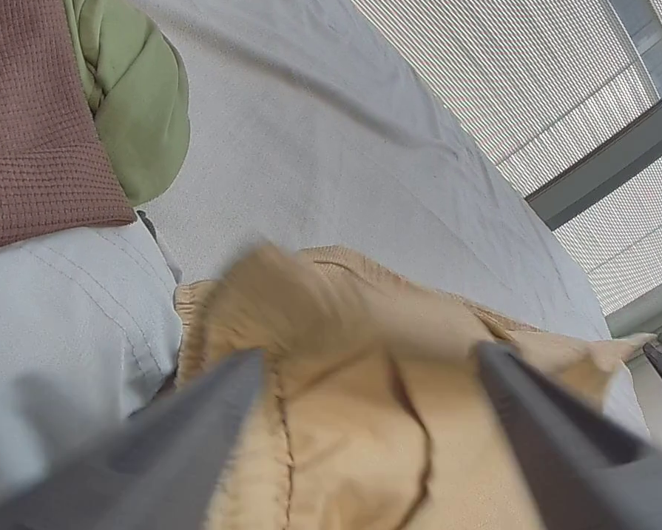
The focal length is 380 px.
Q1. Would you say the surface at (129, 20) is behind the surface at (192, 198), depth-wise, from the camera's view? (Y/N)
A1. N

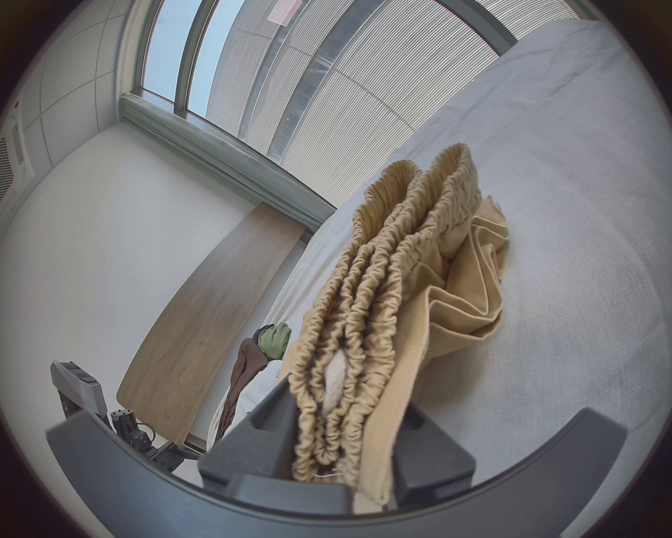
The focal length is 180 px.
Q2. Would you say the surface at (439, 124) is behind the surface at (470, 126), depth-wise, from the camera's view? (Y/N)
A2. Y

